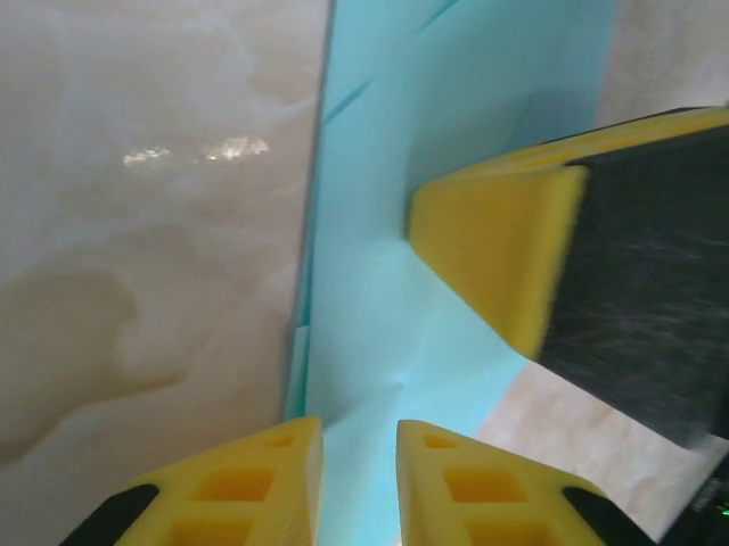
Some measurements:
[INFO] the teal-blue paper at (441,85) left-right relation to gripper: right
[INFO] wrist frame vert delta from the tool axis to the teal-blue paper at (441,85): up: 0.066 m
[INFO] estimated depth of the teal-blue paper at (441,85): 0.101 m
